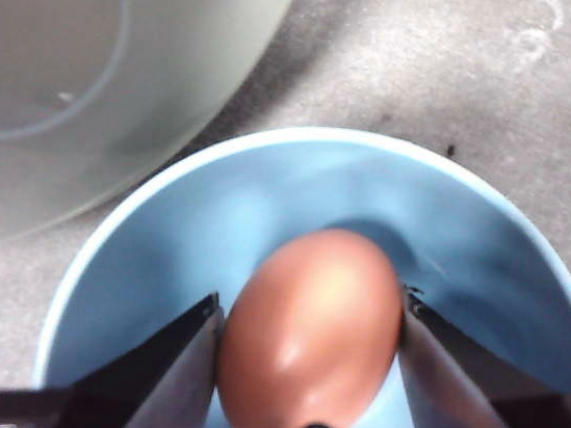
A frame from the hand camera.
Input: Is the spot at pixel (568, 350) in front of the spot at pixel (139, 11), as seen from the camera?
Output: Yes
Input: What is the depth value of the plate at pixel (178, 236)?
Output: Approx. 12.0 cm
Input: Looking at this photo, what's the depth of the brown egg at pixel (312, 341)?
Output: Approx. 10.5 cm
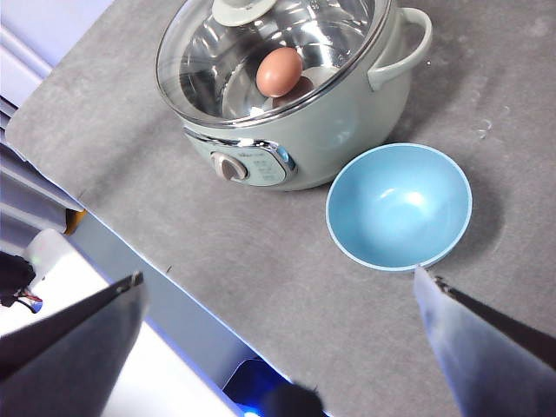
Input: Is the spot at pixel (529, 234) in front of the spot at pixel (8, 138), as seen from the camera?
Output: Yes
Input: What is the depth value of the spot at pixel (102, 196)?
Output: Approx. 56.1 cm
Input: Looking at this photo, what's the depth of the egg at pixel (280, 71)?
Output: Approx. 42.0 cm
